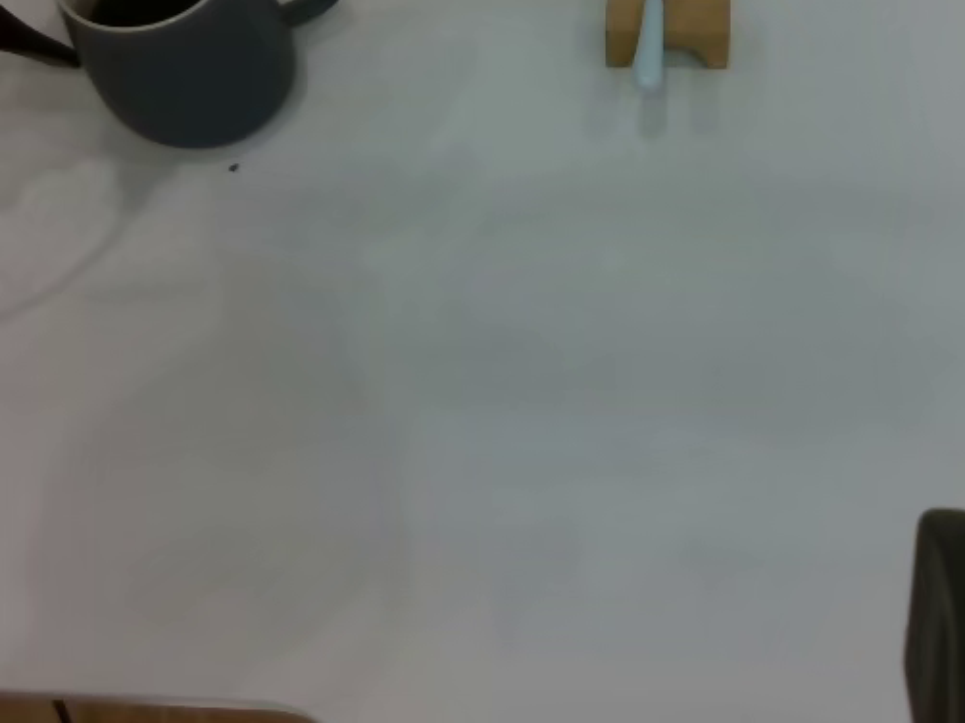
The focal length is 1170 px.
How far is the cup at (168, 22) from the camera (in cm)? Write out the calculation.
Real size ≈ 10.3 cm
Edges: (60, 9), (291, 37)
Size in the image = √((291 − 60)² + (37 − 9)²) = 233 px
Distance = focal length × real size / size in the image = 1170 × 10.3 / 233 = 51.7 cm
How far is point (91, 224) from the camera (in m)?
0.55
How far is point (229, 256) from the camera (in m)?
0.54
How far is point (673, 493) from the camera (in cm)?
48.3
